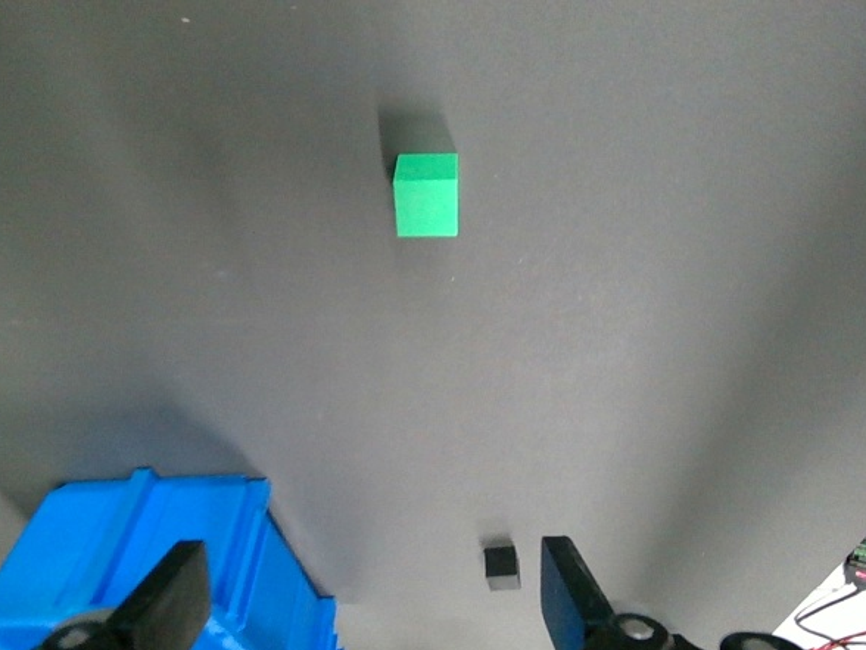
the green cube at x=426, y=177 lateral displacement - 0.018 m right
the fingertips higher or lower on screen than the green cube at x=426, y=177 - lower
